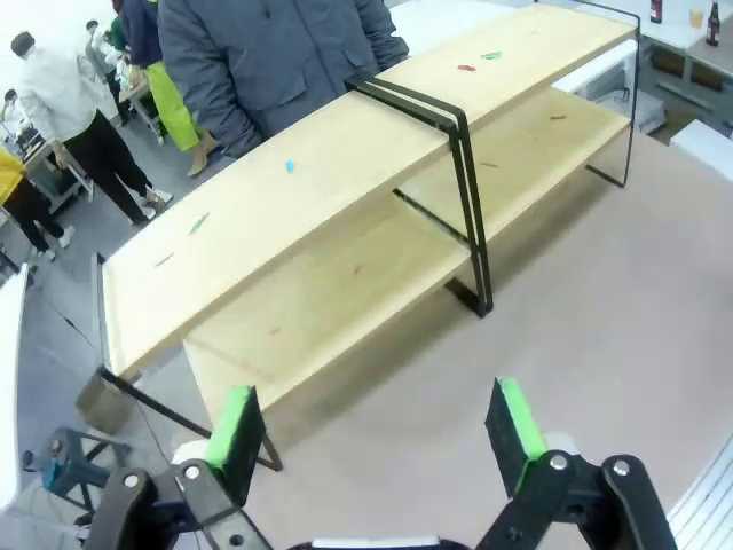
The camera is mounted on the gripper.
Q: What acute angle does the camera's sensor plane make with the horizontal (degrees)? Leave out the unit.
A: 41
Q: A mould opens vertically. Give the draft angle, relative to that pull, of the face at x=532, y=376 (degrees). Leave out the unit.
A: 90
